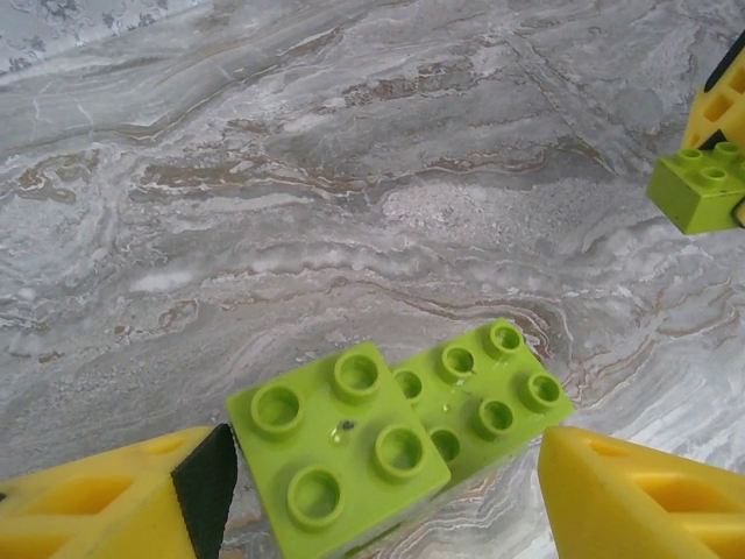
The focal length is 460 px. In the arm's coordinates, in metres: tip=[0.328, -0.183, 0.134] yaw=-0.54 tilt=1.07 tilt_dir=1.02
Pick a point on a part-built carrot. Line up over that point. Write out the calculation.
Part-built carrot: pixel (396, 431)
Going straight down, the gripper lands at: (384, 452)
Offset right in the image ≈ 0.002 m
Offset up in the image ≈ 0.002 m
Image right, in the arm's axes = (cos(yaw), sin(yaw)) = (cos(-0.54), sin(-0.54)) = (0.858, -0.514)
Image up, in the arm's axes = (-sin(yaw), cos(yaw)) = (0.514, 0.858)
Move = offset right × image right + offset up × image up = 0.002 × (0.858, -0.514) + 0.002 × (0.514, 0.858) = (0.003, 0.001) m
Goal = tip + move = (0.328, -0.183) + (0.003, 0.001) = (0.331, -0.182) m
Length of the move = √(0.003² + 0.001²) = 0.003 m
Lined up to begin with (within 0.02 m)? 0.003 < 0.02, so yes
